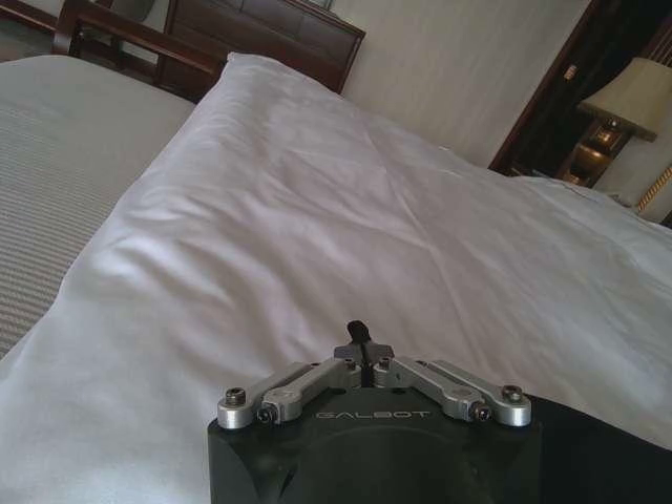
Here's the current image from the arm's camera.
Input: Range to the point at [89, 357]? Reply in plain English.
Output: The estimated depth of the point at [89, 357] from the camera is 205 mm.
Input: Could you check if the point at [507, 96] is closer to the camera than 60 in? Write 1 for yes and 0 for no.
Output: 0
